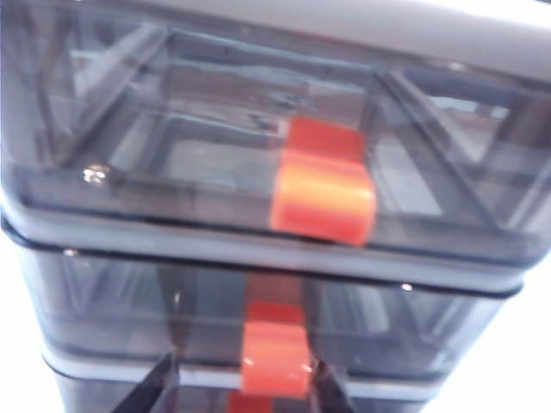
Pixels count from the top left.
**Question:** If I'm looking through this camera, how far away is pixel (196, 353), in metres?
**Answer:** 0.112 metres

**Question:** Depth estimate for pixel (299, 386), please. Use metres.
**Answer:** 0.093 metres

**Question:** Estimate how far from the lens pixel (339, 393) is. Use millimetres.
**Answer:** 80 millimetres

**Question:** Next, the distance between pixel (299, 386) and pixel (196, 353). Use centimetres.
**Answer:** 3.5 centimetres

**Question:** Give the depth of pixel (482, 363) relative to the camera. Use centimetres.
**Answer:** 21.0 centimetres

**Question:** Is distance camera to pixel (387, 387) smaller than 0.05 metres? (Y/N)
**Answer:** N

